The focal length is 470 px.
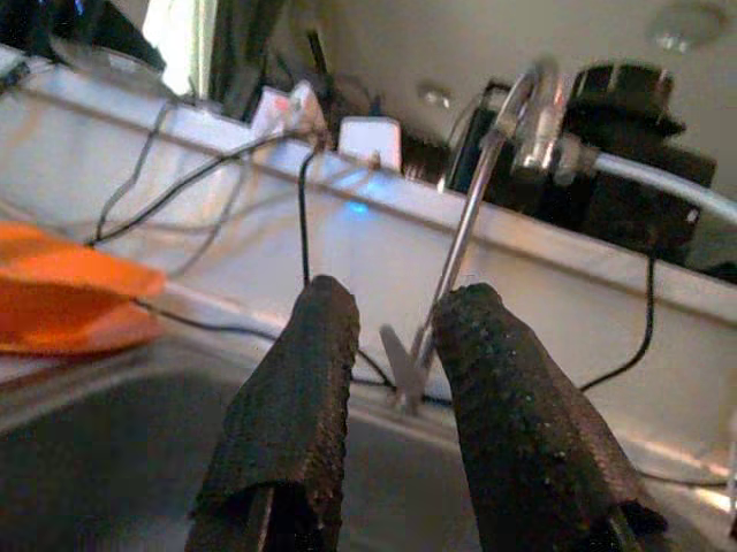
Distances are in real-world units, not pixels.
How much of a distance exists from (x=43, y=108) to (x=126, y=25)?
0.177 meters

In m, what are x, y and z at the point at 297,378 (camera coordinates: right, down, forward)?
(-0.010, 0.016, 0.067)

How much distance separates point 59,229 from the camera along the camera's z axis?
53.4 centimetres

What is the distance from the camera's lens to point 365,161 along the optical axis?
48.8 centimetres

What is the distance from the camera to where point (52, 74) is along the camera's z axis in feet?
1.746

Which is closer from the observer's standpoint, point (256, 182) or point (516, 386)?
point (516, 386)

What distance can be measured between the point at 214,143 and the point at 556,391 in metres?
0.526

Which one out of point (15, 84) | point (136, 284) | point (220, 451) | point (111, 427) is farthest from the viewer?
point (15, 84)

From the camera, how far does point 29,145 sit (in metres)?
0.548

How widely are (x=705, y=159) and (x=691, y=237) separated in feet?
0.377

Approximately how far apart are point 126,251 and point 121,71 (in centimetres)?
19.5

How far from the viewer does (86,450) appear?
32.1cm

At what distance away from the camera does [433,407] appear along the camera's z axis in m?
0.518

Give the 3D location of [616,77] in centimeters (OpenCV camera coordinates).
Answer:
(36.5, -28.2, 67.9)

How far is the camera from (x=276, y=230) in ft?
1.755

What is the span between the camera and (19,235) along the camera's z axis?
0.433m

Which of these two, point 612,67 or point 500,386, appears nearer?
point 500,386
